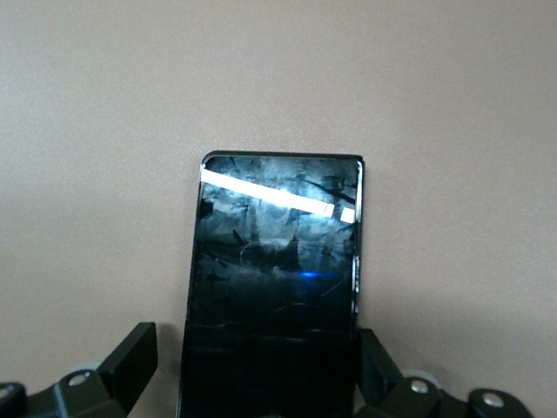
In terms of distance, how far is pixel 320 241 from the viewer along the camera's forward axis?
141 mm

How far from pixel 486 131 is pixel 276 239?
0.347 feet

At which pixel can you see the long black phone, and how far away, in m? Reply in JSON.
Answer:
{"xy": [273, 287], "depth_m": 0.140}

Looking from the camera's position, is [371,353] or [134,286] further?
[134,286]

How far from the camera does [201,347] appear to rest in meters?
0.139

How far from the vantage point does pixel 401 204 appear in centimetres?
15.0

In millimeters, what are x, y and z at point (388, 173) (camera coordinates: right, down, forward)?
(49, -17, 152)

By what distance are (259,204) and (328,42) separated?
0.284 feet

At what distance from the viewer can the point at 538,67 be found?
150mm

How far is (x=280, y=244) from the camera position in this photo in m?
0.142

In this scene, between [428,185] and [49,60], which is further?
[49,60]

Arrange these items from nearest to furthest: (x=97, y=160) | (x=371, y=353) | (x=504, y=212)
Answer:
(x=371, y=353)
(x=504, y=212)
(x=97, y=160)

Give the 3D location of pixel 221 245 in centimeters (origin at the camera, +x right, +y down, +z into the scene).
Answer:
(-2.5, 1.5, 14.4)

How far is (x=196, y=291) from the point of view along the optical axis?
0.469 feet

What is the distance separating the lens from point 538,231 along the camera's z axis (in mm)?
143

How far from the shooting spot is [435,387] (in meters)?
0.104

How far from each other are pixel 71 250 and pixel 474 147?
19.5cm

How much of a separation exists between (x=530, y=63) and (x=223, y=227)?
0.156 metres
